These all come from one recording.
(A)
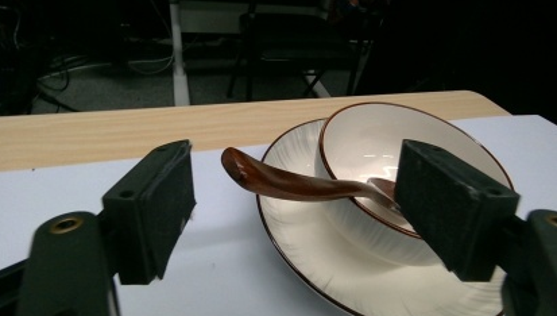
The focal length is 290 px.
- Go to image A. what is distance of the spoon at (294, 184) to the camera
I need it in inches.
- 4.2 inches
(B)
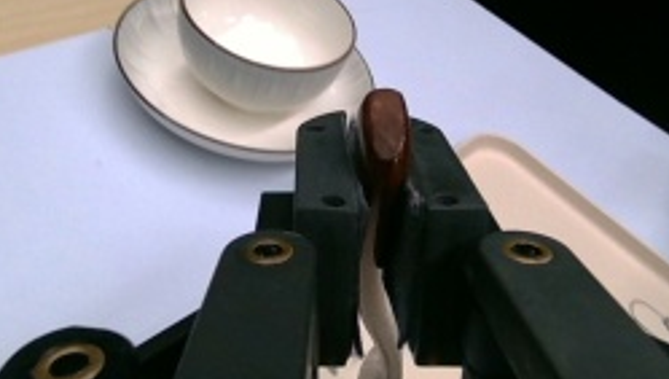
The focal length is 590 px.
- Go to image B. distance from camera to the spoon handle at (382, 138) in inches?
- 3.6 inches
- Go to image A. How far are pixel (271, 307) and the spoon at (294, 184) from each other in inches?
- 4.1 inches
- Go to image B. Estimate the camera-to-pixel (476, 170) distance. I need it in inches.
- 17.5 inches
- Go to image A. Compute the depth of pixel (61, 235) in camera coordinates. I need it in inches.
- 2.4 inches
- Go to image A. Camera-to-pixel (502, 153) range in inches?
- 12.9 inches
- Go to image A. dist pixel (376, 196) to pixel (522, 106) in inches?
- 47.6 inches
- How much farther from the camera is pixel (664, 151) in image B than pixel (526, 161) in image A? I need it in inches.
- 9.7 inches
